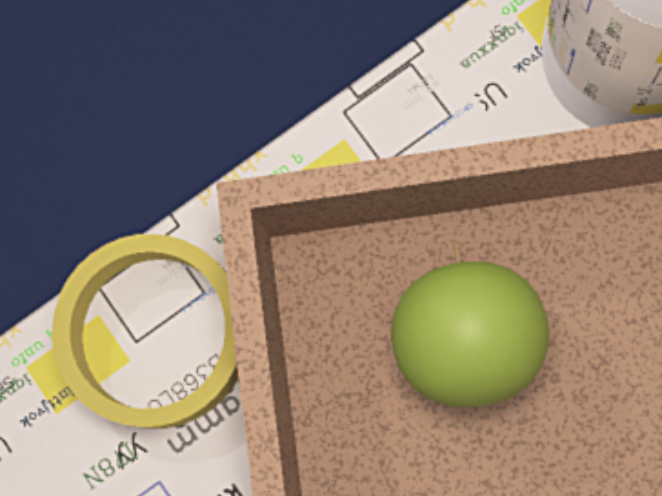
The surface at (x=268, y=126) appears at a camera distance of 1375 mm.
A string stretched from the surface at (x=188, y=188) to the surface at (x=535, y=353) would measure 834 mm.
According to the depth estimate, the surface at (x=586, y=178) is 614 mm from the camera.
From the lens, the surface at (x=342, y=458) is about 632 mm away.
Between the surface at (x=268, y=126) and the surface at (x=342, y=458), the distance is 781 mm.
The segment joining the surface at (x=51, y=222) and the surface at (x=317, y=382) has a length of 795 mm.
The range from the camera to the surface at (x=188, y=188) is 1371 mm.
